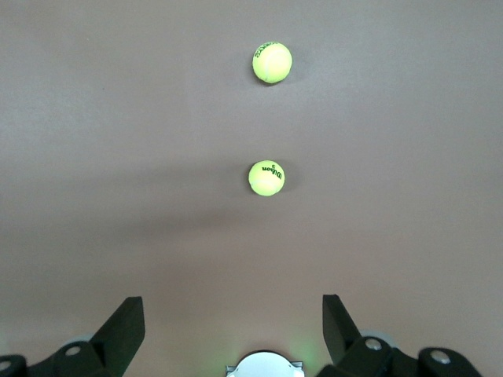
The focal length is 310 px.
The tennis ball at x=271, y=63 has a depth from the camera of 50.9 cm.
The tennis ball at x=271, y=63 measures 6.8 cm across.
